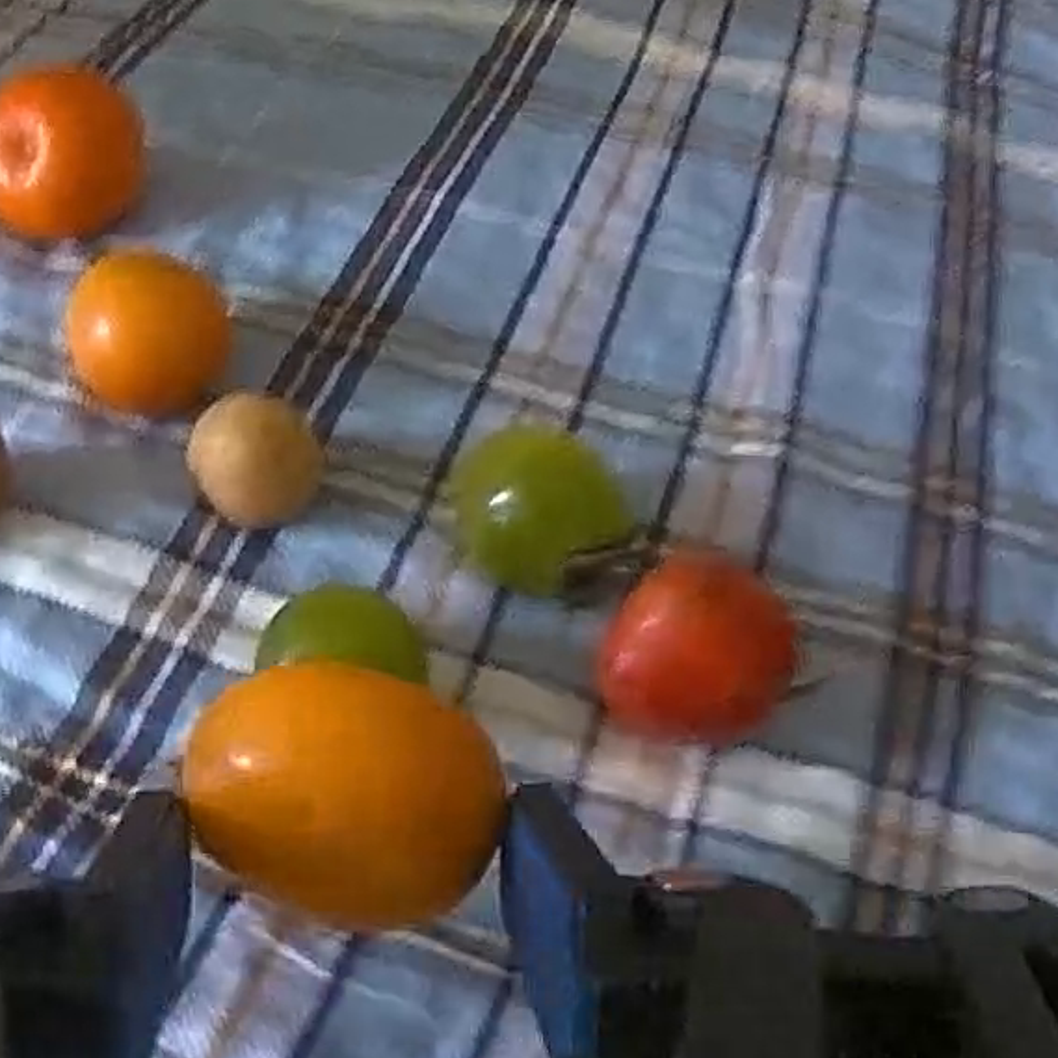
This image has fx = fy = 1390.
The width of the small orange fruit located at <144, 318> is 3.3 cm.
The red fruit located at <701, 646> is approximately 2.9 cm in width.
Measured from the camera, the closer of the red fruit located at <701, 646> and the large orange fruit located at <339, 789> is the large orange fruit.
